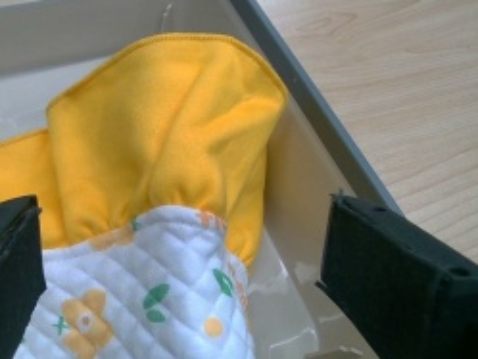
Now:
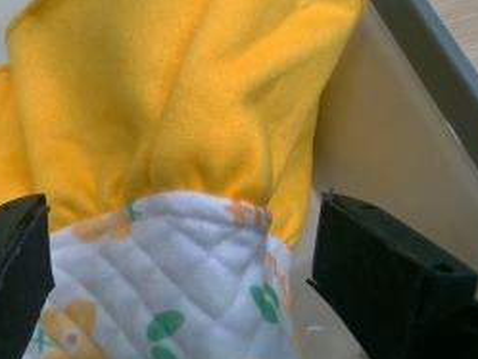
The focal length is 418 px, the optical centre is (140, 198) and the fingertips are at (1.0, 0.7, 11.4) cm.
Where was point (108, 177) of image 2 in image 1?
[117, 205]
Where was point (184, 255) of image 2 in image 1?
[170, 246]
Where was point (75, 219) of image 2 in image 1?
[92, 235]
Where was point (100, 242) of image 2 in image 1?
[110, 249]
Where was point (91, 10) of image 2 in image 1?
[111, 95]
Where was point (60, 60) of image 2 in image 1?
[86, 126]
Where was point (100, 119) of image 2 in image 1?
[113, 166]
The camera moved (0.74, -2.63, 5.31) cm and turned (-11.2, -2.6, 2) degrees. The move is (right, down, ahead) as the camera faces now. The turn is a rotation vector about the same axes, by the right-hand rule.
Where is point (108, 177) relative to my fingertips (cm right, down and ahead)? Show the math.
In image 1: (117, 205)
Lens distortion: small
Without the rotation = (117, 205) rotated by (11.2, 2.6, -2) degrees = (135, 123)
Parallax in y = 123 - 177 = -54 px
Pixels from centre = 123 - 198 = -75 px
Depth = (focal length · move down - pixels from centre · move ahead) / parallax = (418 · (-2.63) - (-75) · 5.31) / (-54) = (-1099.34 - (-398.25)) / (-54) = -701.09 / (-54) = 13.0 cm
Right of the camera = (x - centre x) · depth / focal length = (108 - 140) · 13.0 / 418 = -1.0 cm
Down from the camera = (y - centre y) · depth / focal length = (177 - 198) · 13.0 / 418 = -0.7 cm
From the fingertips = (right, down, depth) - fingertips = (-1.0, -0.7, 13.0) - (1.0, 0.7, 11.4) = (-2.0, -1.4, 1.6) cm
Between the fingers? no
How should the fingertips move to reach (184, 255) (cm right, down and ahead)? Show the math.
In image 1: (170, 246)
Lens distortion: small
Without the rotation = (170, 246) rotated by (11.2, 2.6, -2) degrees = (189, 163)
Parallax in y = 163 - 255 = -92 px
Pixels from centre = 163 - 198 = -35 px
Depth = (focal length · move down - pixels from centre · move ahead) / parallax = (418 · (-2.63) - (-35) · 5.31) / (-92) = (-1099.34 - (-185.85)) / (-92) = -913.49 / (-92) = 9.9 cm
Right of the camera = (x - centre x) · depth / focal length = (184 - 140) · 9.9 / 418 = 1.0 cm
Down from the camera = (y - centre y) · depth / focal length = (255 - 198) · 9.9 / 418 = 1.4 cm
From the fingertips = (right, down, depth) - fingertips = (1.0, 1.4, 9.9) - (1.0, 0.7, 11.4) = (0.0, 0.7, -1.5) cm
Between the fingers? yes
